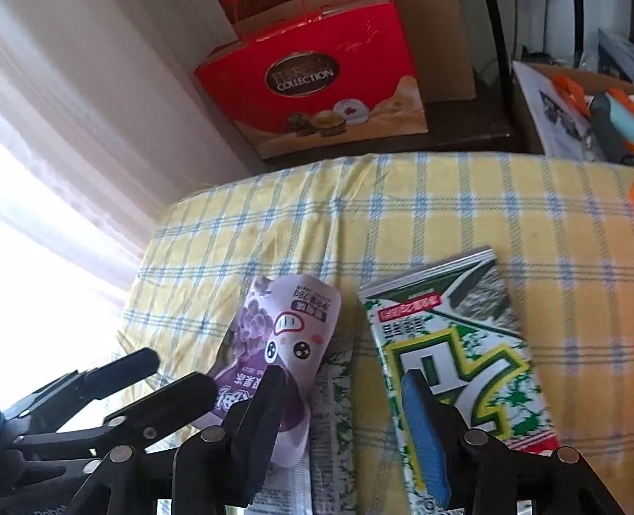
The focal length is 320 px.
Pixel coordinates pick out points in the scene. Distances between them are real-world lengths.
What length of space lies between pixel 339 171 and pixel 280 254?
7.6 cm

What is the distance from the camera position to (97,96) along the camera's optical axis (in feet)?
0.88

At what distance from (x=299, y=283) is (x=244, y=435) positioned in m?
0.10

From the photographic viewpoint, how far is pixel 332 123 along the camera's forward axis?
503mm

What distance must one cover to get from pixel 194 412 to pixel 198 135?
1.270 ft

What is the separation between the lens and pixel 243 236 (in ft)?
0.81

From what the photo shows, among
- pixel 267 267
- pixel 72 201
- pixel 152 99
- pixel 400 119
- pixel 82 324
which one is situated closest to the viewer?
pixel 267 267

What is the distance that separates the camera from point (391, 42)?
352mm

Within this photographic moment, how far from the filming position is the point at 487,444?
5.9cm

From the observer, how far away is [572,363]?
0.370 feet

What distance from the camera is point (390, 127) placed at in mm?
486

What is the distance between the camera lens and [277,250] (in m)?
0.23

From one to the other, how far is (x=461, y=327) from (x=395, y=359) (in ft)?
0.11

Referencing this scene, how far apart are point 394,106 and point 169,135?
328 mm

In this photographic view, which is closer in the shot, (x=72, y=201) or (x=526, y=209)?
(x=526, y=209)

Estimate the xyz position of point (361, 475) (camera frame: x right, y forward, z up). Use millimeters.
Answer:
(20, 129, -105)

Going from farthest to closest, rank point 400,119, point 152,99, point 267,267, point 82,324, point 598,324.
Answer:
1. point 400,119
2. point 82,324
3. point 152,99
4. point 267,267
5. point 598,324

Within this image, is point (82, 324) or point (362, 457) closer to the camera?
point (362, 457)

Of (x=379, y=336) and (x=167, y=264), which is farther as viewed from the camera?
(x=167, y=264)

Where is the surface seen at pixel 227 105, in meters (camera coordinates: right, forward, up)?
(-0.156, 0.494, 0.262)

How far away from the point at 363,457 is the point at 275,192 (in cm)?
20.1

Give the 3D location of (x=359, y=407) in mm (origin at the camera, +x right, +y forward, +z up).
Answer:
(21, 148, -75)

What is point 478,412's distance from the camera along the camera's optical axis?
0.372 feet
